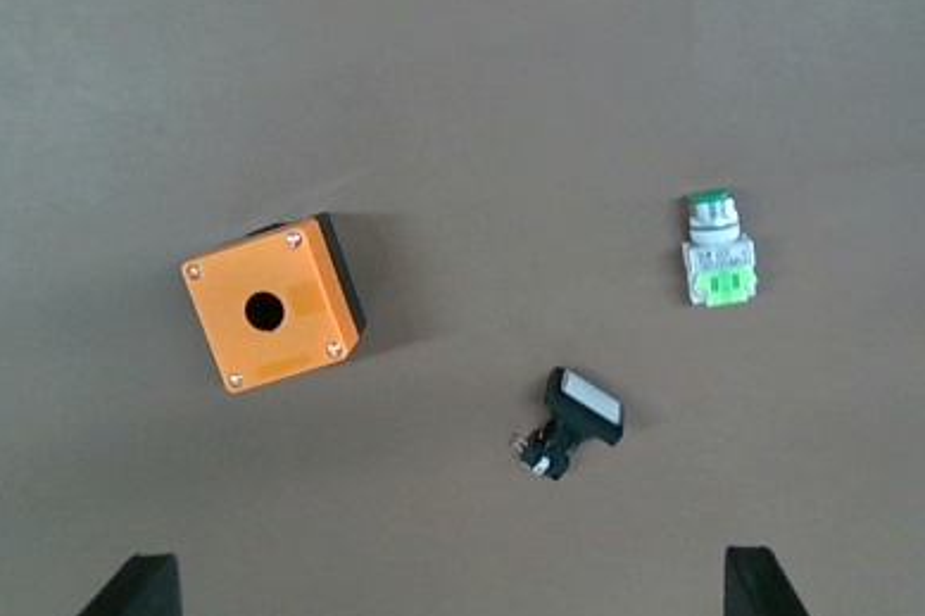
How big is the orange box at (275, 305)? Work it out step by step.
Actual size ≈ 8.4 cm
Opposite edges: (204, 330), (350, 279)
Size in pixels = √((350 - 204)² + (330 - 279)²) = 155 px
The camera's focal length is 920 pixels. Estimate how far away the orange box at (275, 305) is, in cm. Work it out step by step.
Distance = focal length · actual size / size in pixels = 920 · 8.4 / 155 = 49.9 cm
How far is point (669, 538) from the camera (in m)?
0.580
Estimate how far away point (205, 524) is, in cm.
58.2
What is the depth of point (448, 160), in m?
0.544
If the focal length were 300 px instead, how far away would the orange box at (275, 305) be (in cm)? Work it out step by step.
Distance = focal length · actual size / size in pixels = 300 · 8.4 / 155 = 16.3 cm
